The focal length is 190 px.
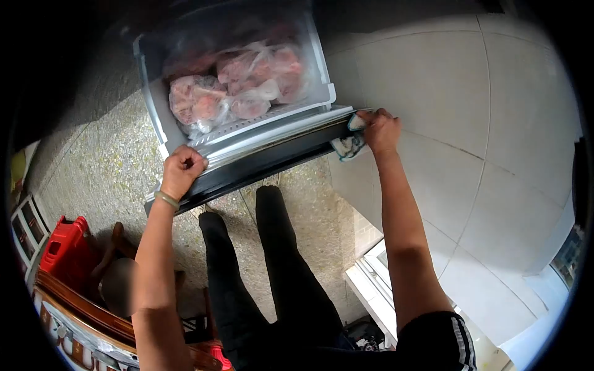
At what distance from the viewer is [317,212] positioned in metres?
1.200

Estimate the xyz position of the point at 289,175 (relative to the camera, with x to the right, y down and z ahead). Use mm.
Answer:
(-48, -54, 1004)

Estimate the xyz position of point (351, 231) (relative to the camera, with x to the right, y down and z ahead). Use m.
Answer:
(0.409, 0.351, 1.392)

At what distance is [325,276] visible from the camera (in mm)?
1536

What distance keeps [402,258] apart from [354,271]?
1.469 m

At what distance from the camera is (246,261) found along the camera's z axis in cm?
116.0

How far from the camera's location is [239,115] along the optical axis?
1.448 ft

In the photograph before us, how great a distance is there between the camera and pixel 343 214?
1.282 metres

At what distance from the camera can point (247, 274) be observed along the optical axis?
122.5 cm

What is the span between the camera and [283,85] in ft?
1.371

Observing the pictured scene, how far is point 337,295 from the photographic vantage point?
1727 mm

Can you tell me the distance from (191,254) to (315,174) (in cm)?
92.0

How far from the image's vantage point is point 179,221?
0.897 meters

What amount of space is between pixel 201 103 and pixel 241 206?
26.87 inches

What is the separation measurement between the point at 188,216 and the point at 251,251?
1.513 feet

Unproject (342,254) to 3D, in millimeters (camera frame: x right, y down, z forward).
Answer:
(360, 569, 1474)
